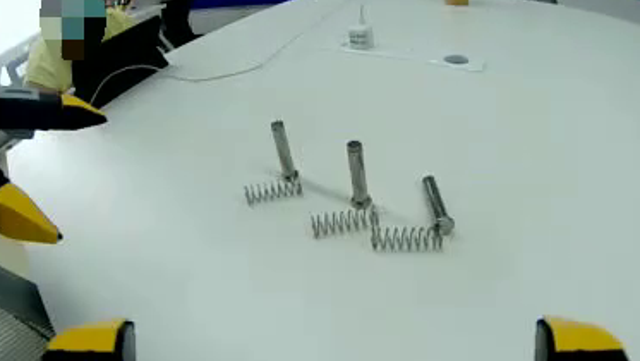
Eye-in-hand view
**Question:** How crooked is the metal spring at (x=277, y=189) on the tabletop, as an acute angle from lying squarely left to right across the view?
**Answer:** Approximately 4°

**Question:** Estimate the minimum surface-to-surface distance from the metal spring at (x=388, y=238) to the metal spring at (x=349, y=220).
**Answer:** Approximately 0.4 inches

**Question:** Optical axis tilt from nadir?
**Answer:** Approximately 52°

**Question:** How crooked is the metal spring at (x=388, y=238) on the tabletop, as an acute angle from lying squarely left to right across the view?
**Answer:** Approximately 11°

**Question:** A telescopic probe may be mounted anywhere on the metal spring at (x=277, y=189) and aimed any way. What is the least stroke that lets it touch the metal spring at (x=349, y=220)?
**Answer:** Approximately 1.6 inches

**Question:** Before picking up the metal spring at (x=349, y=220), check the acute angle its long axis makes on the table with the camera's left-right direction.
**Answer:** Approximately 9°

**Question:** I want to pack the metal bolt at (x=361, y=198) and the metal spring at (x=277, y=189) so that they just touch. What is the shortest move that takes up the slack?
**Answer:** Approximately 2.0 inches

